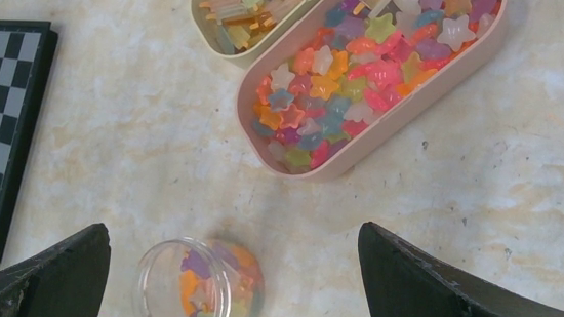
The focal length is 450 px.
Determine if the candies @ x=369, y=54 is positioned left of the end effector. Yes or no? no
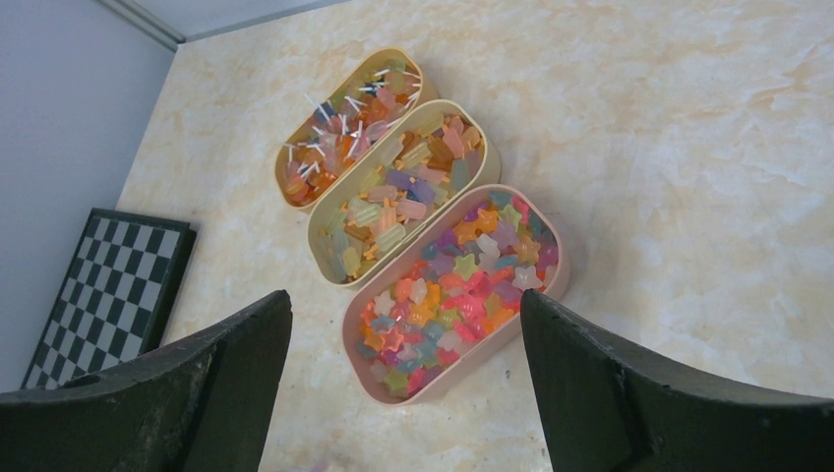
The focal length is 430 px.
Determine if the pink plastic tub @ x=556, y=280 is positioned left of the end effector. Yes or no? no
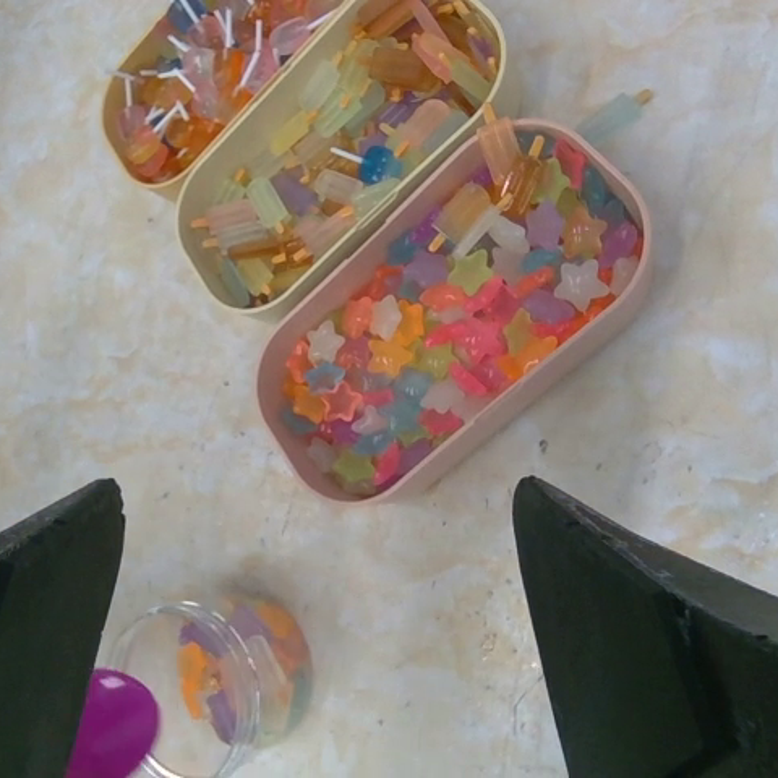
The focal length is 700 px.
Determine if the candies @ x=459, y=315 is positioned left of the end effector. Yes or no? no
